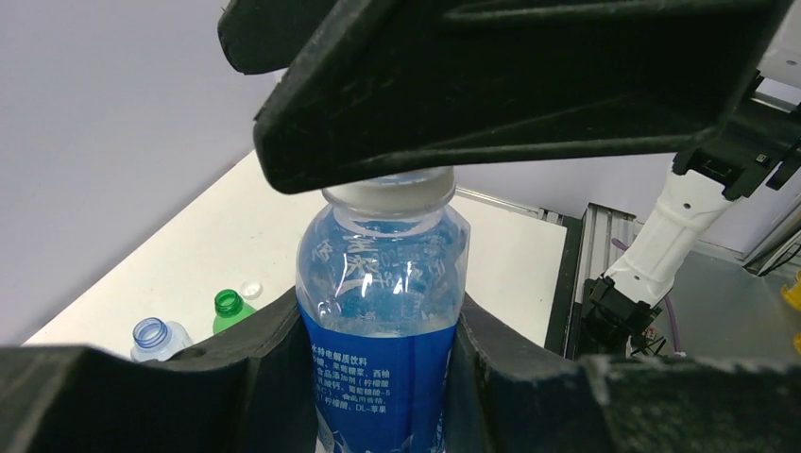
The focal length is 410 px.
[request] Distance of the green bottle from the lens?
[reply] 47.1 cm.
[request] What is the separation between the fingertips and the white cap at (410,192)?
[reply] 6.5 cm.
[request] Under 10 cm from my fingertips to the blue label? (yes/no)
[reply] Yes.
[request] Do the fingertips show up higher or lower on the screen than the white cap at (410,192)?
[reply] Lower.
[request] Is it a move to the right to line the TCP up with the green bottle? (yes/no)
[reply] No.
